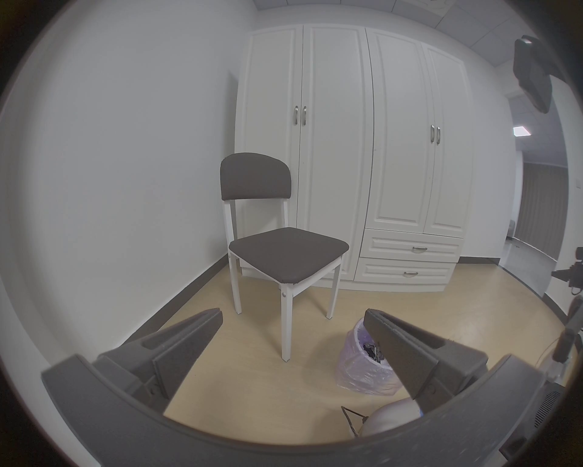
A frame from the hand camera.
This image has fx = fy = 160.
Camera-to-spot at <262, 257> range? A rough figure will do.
About 50 cm.
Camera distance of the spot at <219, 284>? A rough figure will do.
About 102 cm.
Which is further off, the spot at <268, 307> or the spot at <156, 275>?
The spot at <268, 307>.
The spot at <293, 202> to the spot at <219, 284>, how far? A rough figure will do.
About 75 cm.
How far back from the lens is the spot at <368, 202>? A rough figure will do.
About 82 cm.
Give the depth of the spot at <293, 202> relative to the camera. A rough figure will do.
About 90 cm.
